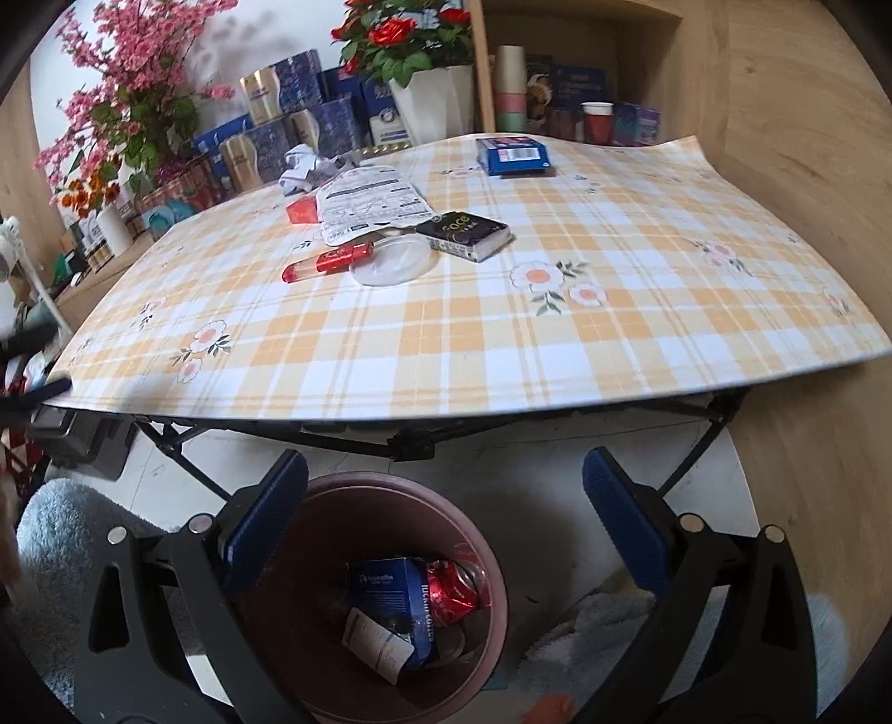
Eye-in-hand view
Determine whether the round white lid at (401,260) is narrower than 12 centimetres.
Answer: yes
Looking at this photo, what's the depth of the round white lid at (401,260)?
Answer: 257 millimetres.
